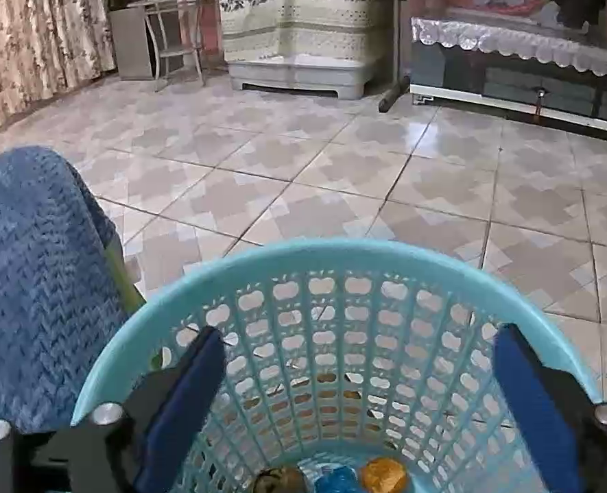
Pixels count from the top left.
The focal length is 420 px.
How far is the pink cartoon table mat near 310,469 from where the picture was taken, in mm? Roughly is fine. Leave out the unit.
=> No pink cartoon table mat in this image.
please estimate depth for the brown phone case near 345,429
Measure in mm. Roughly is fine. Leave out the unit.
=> No brown phone case in view.
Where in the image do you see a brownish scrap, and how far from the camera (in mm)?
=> 278,489, 319 millimetres
